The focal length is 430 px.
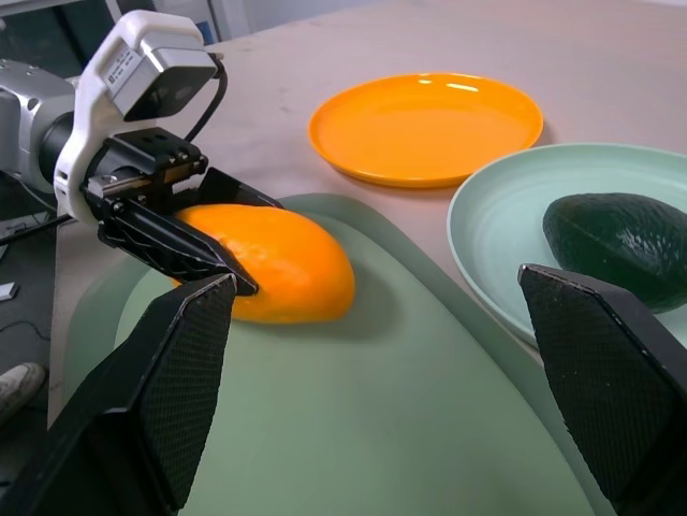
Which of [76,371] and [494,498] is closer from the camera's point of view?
[494,498]

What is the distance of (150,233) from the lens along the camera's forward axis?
0.198 meters

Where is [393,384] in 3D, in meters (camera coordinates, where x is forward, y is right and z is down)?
(0.197, 0.026, 0.059)

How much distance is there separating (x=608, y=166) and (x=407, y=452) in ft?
0.792

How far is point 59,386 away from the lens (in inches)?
8.42

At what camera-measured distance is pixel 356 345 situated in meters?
0.214

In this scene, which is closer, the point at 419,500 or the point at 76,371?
the point at 419,500

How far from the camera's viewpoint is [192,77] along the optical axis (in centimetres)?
21.5

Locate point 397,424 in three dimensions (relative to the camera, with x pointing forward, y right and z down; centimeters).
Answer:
(18.3, 2.6, 7.2)

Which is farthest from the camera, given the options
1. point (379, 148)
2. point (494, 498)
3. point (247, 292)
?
point (379, 148)

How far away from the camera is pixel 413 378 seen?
19.8cm

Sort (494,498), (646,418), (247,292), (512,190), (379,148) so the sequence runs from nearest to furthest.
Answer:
(646,418) < (494,498) < (247,292) < (512,190) < (379,148)

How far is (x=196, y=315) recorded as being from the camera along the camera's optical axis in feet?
0.258

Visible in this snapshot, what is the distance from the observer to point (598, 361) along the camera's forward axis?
0.236ft

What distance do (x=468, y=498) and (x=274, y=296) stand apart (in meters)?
0.114

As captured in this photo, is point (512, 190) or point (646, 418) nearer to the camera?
point (646, 418)

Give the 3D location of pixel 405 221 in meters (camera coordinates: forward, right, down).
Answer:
(0.282, 0.045, -0.024)

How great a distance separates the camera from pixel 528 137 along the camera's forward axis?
329 mm

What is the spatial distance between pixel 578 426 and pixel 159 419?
73 mm

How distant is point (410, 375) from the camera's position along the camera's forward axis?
200 millimetres

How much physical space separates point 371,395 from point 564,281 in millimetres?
128

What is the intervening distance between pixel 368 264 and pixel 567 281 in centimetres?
17.3
